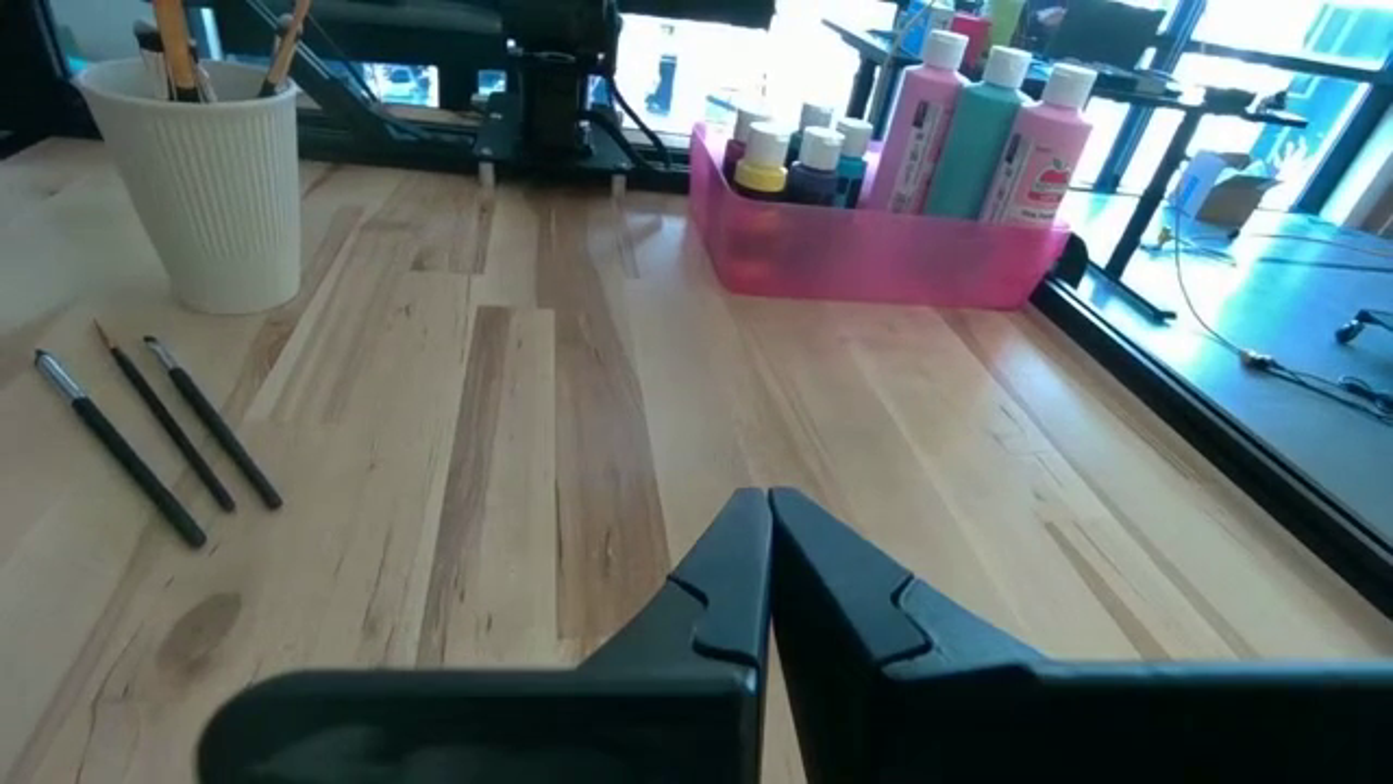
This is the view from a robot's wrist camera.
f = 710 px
gripper opening for the bottle @ (1052, 129) (mm): 47
d(the bottle @ (1052, 129), the white ribbed cup @ (205, 155)) (mm): 473
